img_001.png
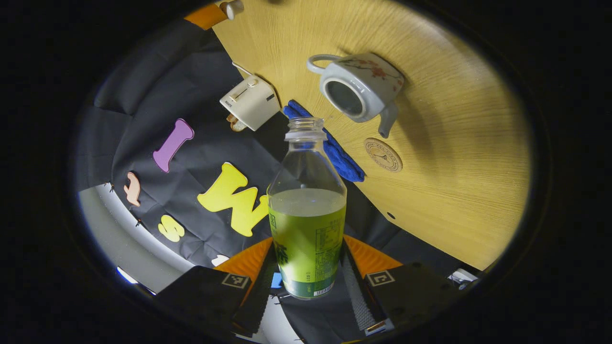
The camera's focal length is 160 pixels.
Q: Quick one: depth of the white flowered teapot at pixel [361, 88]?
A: 104 millimetres
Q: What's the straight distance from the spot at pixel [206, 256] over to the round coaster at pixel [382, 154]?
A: 1143 millimetres
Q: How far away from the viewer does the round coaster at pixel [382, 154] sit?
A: 301 millimetres
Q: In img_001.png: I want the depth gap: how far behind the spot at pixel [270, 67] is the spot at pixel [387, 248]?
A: 402 millimetres
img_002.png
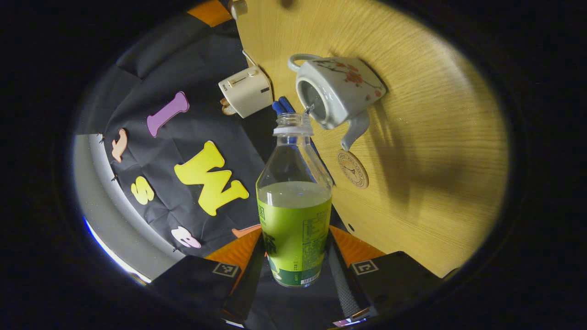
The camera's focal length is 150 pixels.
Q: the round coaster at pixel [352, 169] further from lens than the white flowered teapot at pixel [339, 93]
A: Yes
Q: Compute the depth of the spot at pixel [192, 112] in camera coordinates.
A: 565 millimetres
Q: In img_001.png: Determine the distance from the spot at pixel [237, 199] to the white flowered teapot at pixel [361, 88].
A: 693 millimetres
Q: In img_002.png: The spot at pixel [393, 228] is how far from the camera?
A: 244 millimetres
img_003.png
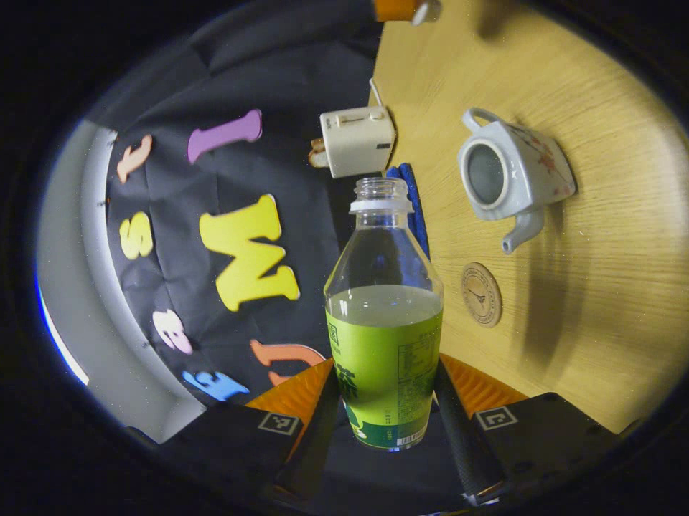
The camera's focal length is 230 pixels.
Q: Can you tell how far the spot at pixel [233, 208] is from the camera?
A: 653 millimetres
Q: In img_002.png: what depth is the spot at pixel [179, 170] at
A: 605 millimetres
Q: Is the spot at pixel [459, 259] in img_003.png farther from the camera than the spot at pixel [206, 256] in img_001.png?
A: No
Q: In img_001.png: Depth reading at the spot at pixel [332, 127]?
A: 380 millimetres
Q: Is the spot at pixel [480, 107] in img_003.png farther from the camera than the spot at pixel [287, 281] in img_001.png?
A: Yes
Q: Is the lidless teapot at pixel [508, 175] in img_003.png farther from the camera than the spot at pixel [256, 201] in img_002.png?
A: No
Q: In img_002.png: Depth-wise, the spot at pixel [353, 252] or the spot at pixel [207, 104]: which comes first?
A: The spot at pixel [353, 252]
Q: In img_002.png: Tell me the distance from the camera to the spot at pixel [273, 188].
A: 89 millimetres
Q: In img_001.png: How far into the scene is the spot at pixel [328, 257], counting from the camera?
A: 95 millimetres
